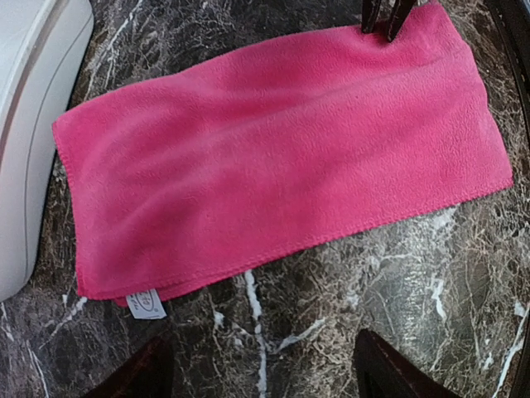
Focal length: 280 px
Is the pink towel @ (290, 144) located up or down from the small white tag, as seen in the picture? up
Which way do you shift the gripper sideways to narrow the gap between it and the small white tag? left
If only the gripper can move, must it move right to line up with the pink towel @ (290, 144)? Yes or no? yes
